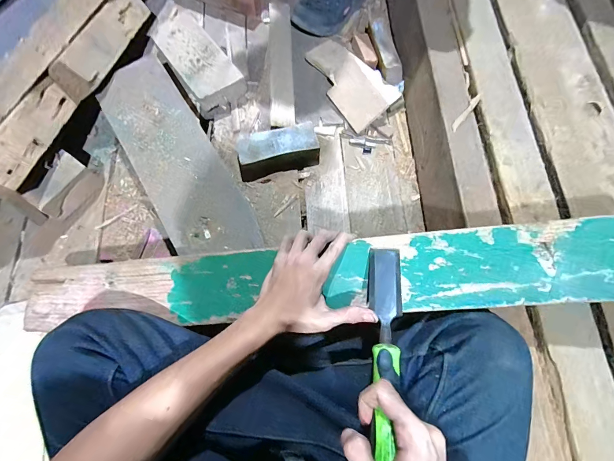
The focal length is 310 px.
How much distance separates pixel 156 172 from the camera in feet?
1.856

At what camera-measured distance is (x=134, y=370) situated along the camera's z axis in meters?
0.358

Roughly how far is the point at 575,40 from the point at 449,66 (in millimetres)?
273

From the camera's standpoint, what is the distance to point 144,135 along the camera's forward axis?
0.591 metres

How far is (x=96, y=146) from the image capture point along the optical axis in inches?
26.94

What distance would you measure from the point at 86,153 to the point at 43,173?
0.121 meters

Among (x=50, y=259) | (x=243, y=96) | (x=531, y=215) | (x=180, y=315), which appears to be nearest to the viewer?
(x=180, y=315)

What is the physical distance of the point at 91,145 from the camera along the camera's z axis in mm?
683

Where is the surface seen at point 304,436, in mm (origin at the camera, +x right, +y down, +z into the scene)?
(-4, 256, 388)

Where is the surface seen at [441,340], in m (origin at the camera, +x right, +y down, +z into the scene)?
(0.159, 0.130, 0.368)

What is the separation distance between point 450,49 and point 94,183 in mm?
762

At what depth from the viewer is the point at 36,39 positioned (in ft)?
1.808

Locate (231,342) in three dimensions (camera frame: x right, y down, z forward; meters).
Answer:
(-0.085, 0.126, 0.352)

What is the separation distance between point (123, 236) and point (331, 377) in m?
0.484

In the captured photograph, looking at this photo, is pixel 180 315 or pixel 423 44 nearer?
pixel 180 315

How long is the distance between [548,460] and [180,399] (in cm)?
44.9

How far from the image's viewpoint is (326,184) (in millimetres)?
645

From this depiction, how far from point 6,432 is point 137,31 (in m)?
0.822

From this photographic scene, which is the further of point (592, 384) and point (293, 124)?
point (293, 124)

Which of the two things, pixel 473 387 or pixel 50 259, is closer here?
pixel 473 387

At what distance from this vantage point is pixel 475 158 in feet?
1.707

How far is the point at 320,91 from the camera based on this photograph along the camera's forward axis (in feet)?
2.309

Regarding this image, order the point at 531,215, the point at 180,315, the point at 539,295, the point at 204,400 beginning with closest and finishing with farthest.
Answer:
1. the point at 204,400
2. the point at 539,295
3. the point at 180,315
4. the point at 531,215
